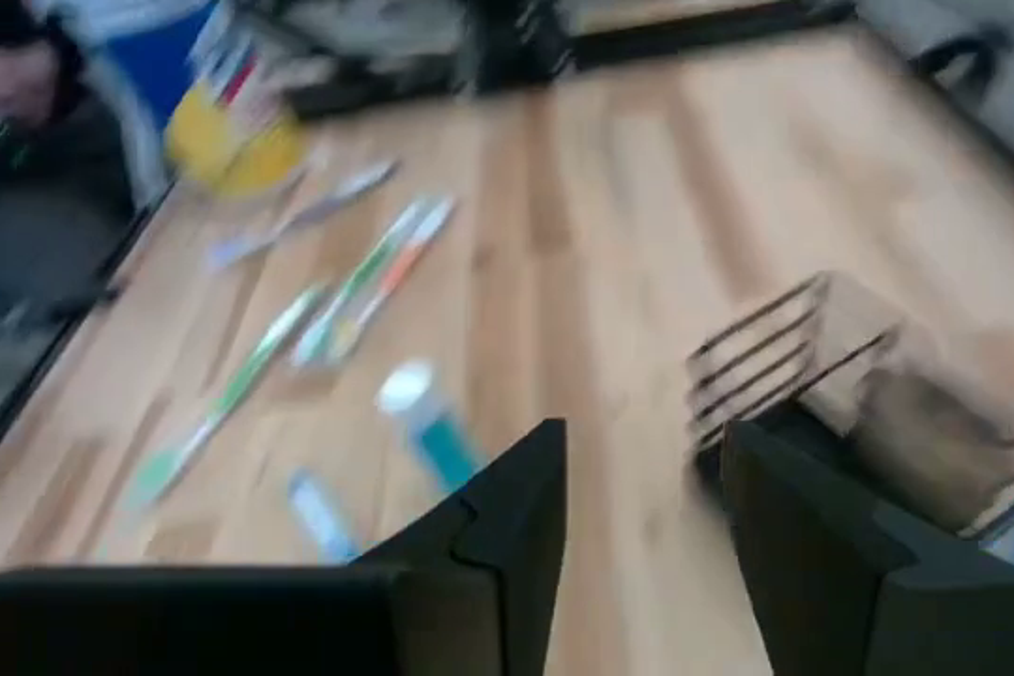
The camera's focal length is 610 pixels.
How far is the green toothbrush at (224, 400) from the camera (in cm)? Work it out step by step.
Real span ≈ 18.0 cm
Edges: (128, 506), (320, 298)
Span in the image = √((320 − 128)² + (506 − 298)²) = 283 px
Distance from the camera = focal length × real span / span in the image = 610 × 18.0 / 283 = 38.8 cm
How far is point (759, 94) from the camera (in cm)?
58.3
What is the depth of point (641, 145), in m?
0.55
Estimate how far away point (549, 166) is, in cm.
54.7
